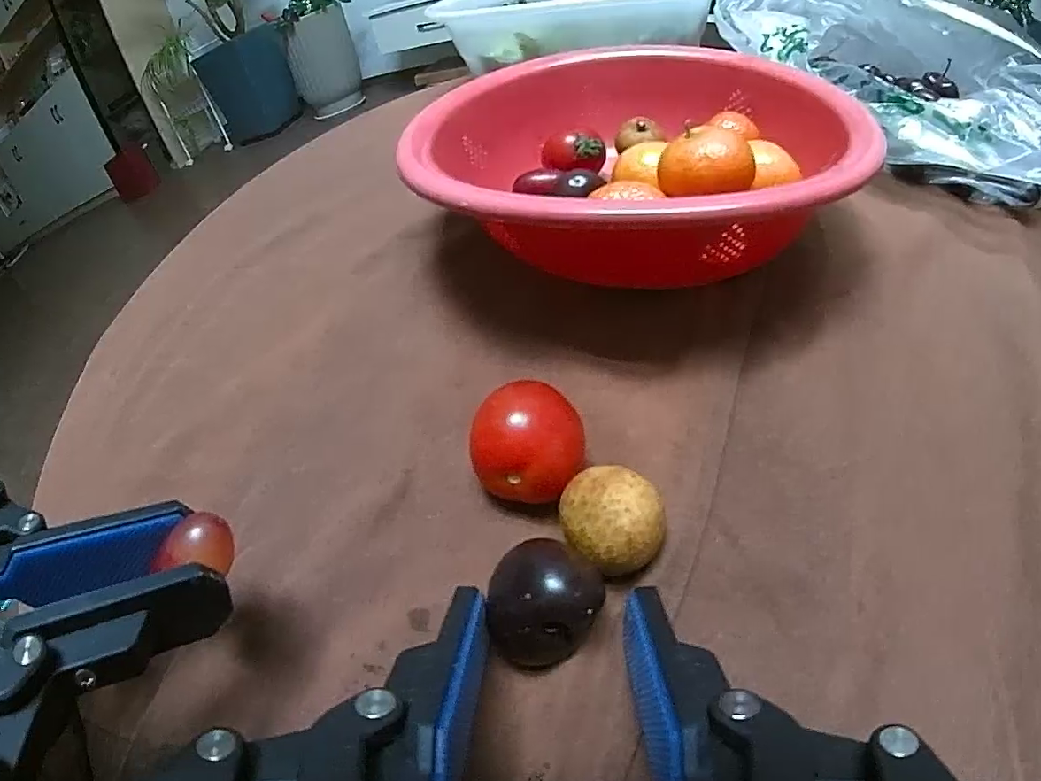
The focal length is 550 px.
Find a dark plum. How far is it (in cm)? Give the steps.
Location: (545, 602)
Edge pixels: (494, 570), (584, 641)
Span in pixels = sqrt((584 - 494)^2 + (641 - 570)^2) = 115 px
Physical span: about 2.6 cm
Distance = focal length * physical span / span in pixels = 550 * 2.6 / 115 = 12.4 cm
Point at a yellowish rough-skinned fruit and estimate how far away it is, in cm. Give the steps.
Location: (612, 521)
Edge pixels: (569, 481), (658, 554)
Span in pixels = sqrt((658 - 569)^2 + (554 - 481)^2) = 115 px
Physical span: about 2.8 cm
Distance = focal length * physical span / span in pixels = 550 * 2.8 / 115 = 13.4 cm
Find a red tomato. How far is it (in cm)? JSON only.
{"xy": [528, 441], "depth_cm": 13.4}
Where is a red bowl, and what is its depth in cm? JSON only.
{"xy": [641, 251], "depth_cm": 15.3}
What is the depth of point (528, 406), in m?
0.136
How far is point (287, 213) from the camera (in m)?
0.310
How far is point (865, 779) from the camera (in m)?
0.063
